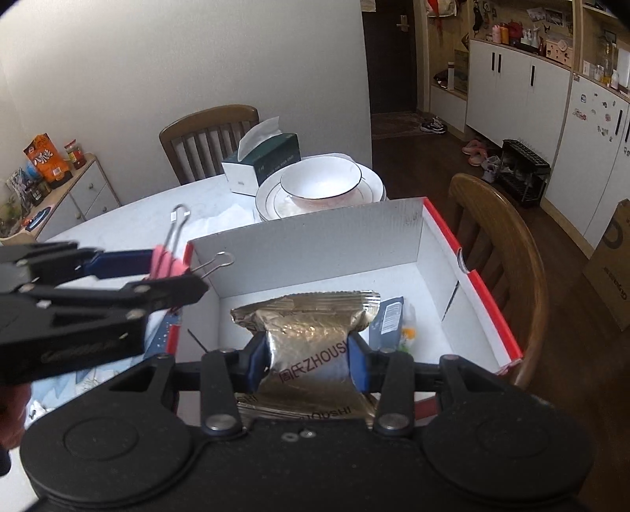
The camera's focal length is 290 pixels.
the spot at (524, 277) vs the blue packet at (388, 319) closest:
The blue packet at (388, 319)
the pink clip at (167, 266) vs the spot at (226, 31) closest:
The pink clip at (167, 266)
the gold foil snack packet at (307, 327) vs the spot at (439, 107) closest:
The gold foil snack packet at (307, 327)
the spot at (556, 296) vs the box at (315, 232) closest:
The box at (315, 232)
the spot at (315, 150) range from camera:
1.29 metres
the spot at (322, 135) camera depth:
1.24 metres
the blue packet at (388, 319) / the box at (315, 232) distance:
0.13 metres
